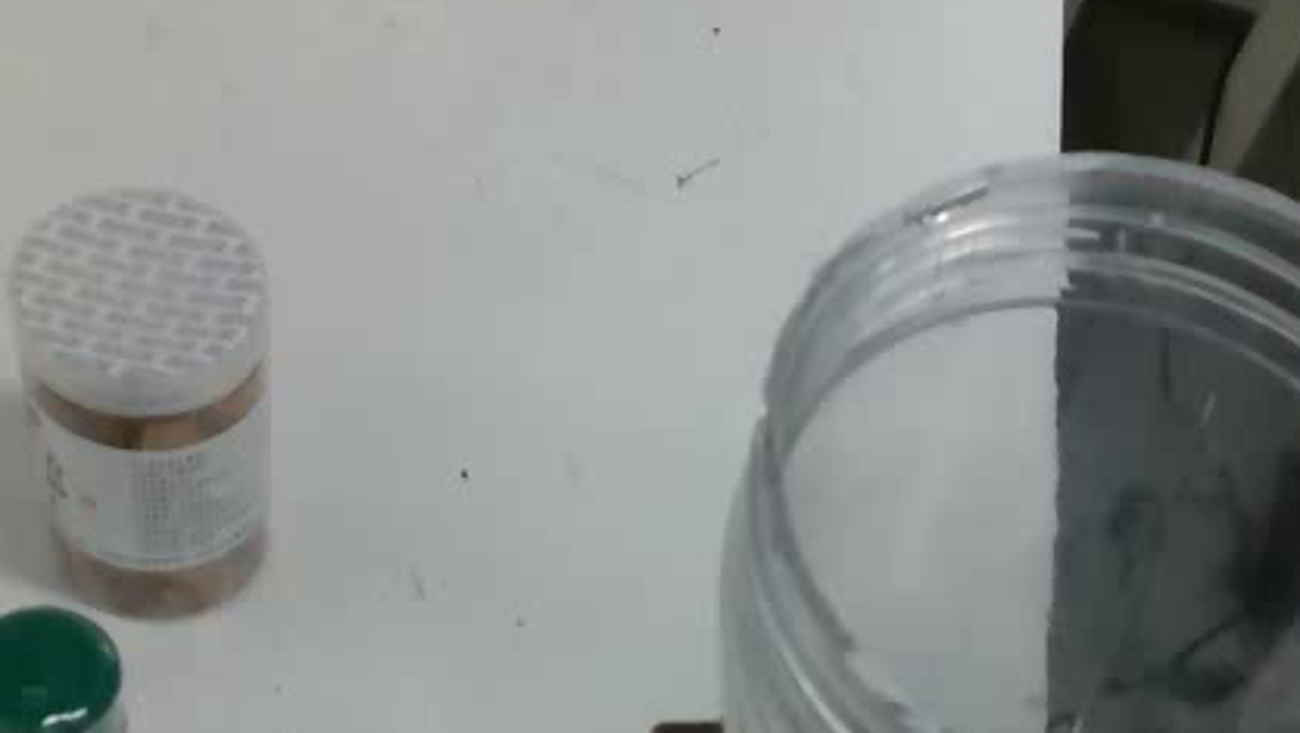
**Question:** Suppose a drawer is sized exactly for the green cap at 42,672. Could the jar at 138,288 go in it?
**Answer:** no

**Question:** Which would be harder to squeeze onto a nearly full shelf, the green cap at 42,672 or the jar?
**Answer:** the jar

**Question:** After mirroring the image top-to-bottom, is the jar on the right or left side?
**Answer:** left

